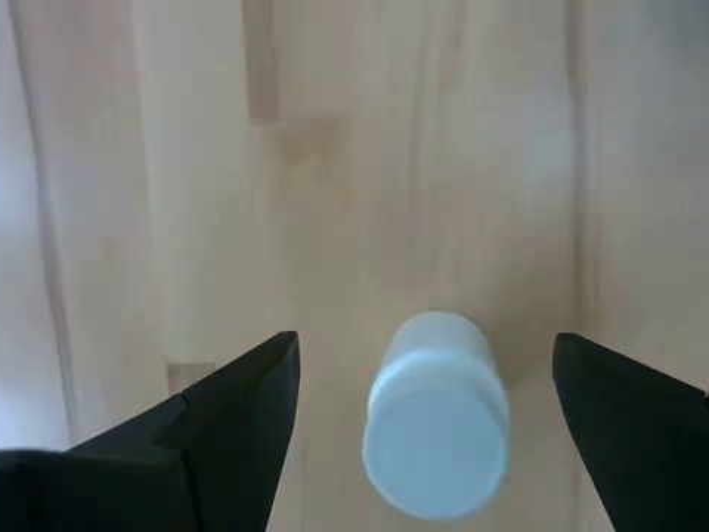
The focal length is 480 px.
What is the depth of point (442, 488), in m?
0.11
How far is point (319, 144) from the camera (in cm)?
17.6
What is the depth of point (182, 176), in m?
0.18
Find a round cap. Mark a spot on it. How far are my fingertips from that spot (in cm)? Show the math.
Where the fingertips would meet: pixel (429, 354), depth ≈ 11.0 cm
Round cap: pixel (435, 457), depth ≈ 11.3 cm
Forward = object depth - fingertip depth = 11.3 - 11.0 = 0.3 cm
Right of the fingertips ≈ 0.2 cm
Down from the fingertips ≈ 2.5 cm
Total distance = √(forward² + right² + down²) = √(0.3² + 0.2² + 2.5²) = 2.5 cm
